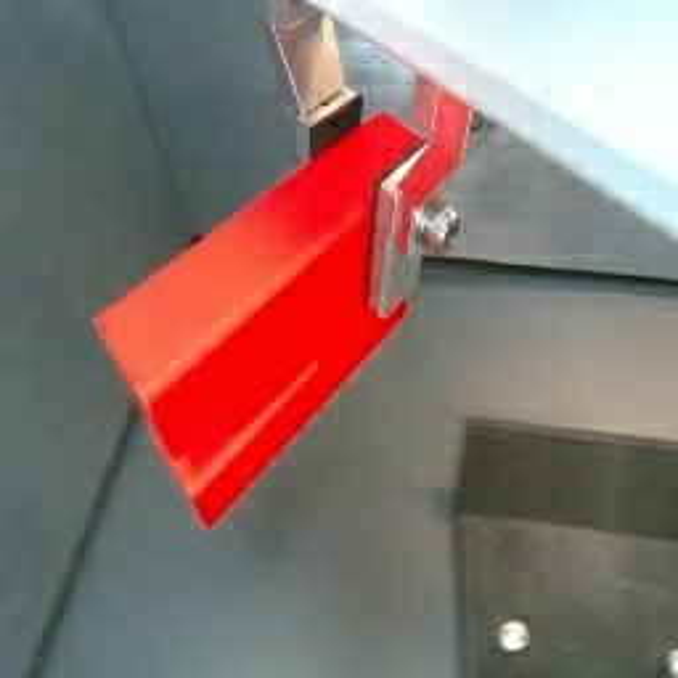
What's the depth to the spot at pixel <390, 242>, in centimetres? Answer in JSON. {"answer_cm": 13.3}
Please compute the straight-line distance between the spot at pixel <263, 86> and the spot at pixel <59, 181>. Report lengths in centimetres. Answer in JSON. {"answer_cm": 15.0}
Report the depth difference of the spot at pixel <19, 395> with respect to the spot at pixel <184, 393>. Report lengths in centimetres. Answer in JSON. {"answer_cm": 11.3}
Is the spot at pixel <263, 86> in front of the spot at pixel <80, 181>, as seen from the camera? Answer in JSON. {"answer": false}
How far off is the spot at pixel <173, 398> from whoever took this picture, in centimetres? Answer in JSON. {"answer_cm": 10.5}
Could you estimate how far the spot at pixel <59, 181> is from the camera, in centimetres? Answer in JSON. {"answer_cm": 26.2}
